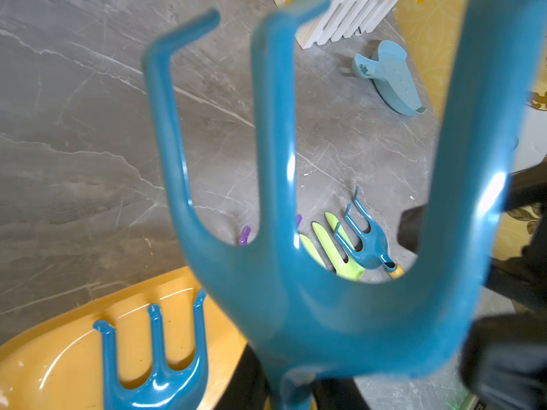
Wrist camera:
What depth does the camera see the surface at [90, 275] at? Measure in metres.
Around 0.194 metres.
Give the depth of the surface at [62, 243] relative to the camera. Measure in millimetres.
It's roughly 192 millimetres from the lens.
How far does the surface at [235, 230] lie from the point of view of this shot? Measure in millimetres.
I'd say 248 millimetres.
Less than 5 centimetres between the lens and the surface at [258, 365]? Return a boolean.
false
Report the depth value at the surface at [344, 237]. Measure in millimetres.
Looks like 300 millimetres.
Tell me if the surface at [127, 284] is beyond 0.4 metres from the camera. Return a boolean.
false
